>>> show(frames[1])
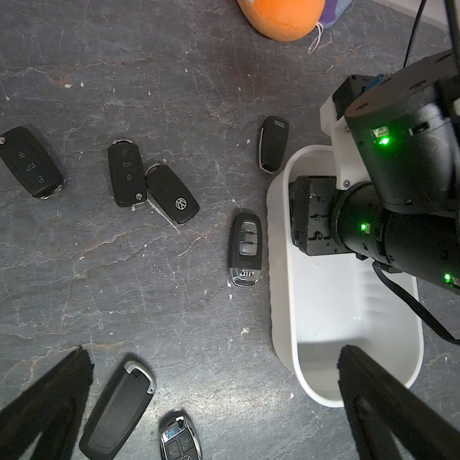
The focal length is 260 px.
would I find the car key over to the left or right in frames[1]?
Left.

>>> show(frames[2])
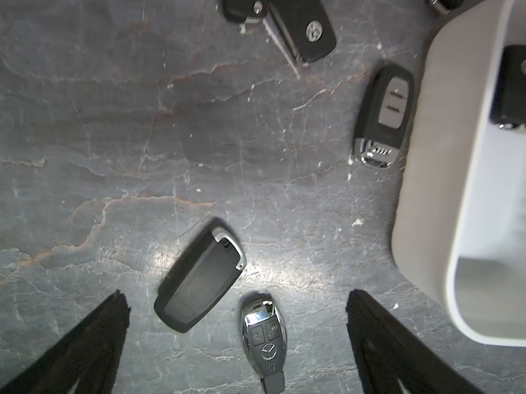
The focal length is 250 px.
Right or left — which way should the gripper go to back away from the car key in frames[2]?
Left.

